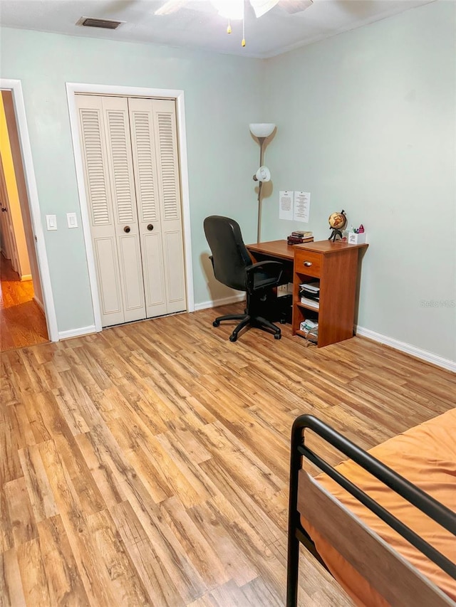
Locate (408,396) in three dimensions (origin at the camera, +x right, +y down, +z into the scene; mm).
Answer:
(1192, 611, 2773)

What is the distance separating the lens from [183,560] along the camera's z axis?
1.65 metres

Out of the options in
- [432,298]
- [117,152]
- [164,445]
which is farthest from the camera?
[117,152]

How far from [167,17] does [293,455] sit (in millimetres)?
3014

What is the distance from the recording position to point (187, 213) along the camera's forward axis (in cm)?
417

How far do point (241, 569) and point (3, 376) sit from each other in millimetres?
2357

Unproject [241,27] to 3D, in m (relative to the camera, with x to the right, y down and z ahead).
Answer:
(0.10, -2.09, 3.17)

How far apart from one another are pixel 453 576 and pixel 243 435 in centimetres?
166

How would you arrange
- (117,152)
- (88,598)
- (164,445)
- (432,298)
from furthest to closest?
(117,152)
(432,298)
(164,445)
(88,598)

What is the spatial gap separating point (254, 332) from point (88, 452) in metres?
1.97

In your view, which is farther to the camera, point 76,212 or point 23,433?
point 76,212

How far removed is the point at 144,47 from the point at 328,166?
188 cm

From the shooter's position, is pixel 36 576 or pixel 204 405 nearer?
pixel 36 576

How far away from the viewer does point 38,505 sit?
6.34ft

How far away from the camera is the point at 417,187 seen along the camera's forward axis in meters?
3.08

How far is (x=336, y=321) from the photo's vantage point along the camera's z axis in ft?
11.6

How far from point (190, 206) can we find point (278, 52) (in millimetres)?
1660

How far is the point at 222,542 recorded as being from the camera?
1.72 m

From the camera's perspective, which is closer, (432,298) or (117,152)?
(432,298)

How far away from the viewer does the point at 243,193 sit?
4484 millimetres

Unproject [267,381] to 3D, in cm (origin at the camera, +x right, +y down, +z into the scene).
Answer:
(28, 56, 301)

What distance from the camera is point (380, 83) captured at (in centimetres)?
319

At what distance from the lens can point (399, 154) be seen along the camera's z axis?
316 cm
